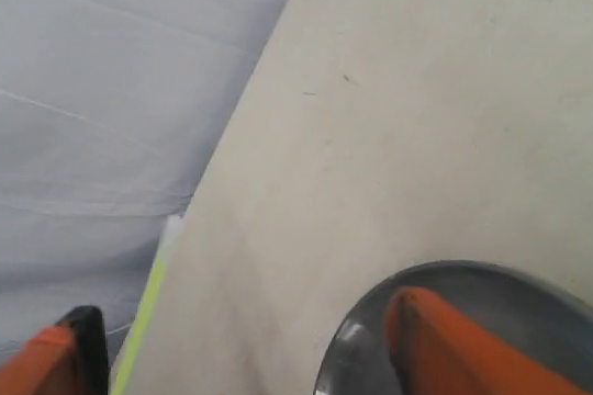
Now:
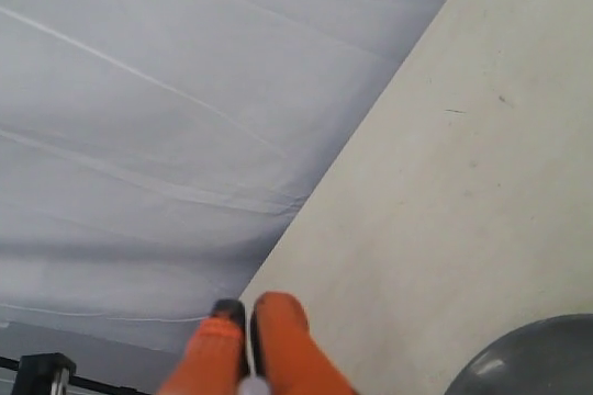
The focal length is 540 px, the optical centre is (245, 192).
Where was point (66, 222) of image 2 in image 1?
out of view
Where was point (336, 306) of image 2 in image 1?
[227, 297]
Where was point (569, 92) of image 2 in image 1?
[397, 66]
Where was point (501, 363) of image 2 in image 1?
[364, 324]
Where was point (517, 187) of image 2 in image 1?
[365, 158]
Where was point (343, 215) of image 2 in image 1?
[225, 207]
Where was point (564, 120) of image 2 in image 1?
[396, 91]
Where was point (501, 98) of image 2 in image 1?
[345, 77]
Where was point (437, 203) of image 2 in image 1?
[303, 183]
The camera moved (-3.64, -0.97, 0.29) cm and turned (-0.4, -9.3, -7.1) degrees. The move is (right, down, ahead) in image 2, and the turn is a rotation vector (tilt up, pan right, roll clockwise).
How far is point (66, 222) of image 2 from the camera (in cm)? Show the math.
Same point in image 1: out of view, so can't triangulate
Depth: about 81.1 cm
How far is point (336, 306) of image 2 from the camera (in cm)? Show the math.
Same point in image 1: (227, 297)
Lens distortion: small
Corrected for the turn = (227, 297) rotated by (0.4, 9.3, 7.1) degrees = (302, 296)
Shift in x = 302 - 336 = -34 px
Pixels from centre = 302 - 245 = 57 px
Depth = (focal length * move right - pixels from centre * move ahead) / shift = (540 * (-3.64) - 57 * 0.29) / (-34) = (-1965.6 - 16.53) / (-34) = -1982.13 / (-34) = 58.3 cm
